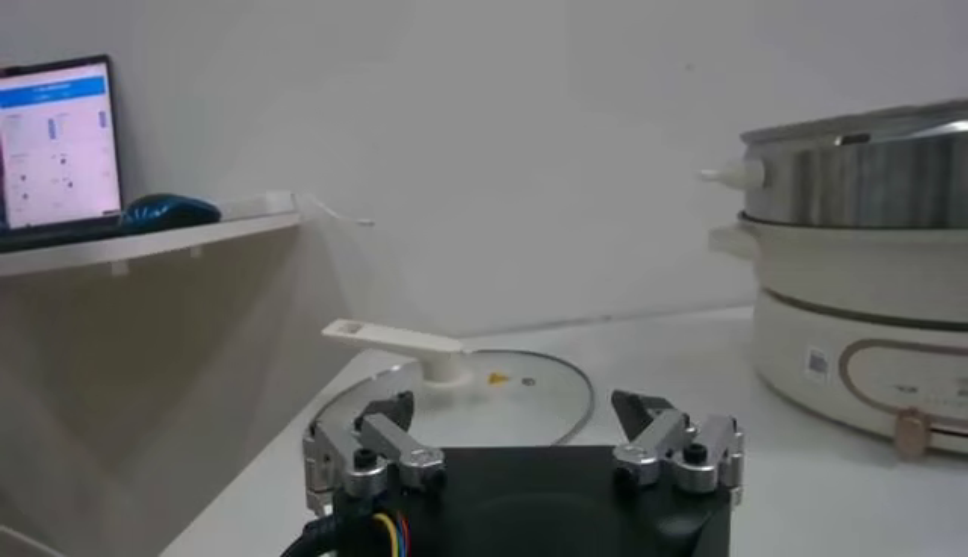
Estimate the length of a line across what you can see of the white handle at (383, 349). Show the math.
Physical span ≈ 13.2 cm
Edge pixels: (333, 340), (465, 365)
Apparent span = √((465 − 333)² + (365 − 340)²) = 134 px
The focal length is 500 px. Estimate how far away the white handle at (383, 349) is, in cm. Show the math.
Depth = focal length × physical span ÷ apparent span = 500 × 13.2 ÷ 134 = 49.3 cm
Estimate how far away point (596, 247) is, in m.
0.700
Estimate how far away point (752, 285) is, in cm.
69.2
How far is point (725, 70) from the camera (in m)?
0.646
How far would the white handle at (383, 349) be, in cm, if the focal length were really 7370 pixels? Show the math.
Depth = focal length × physical span ÷ apparent span = 7370 × 13.2 ÷ 134 = 726.0 cm
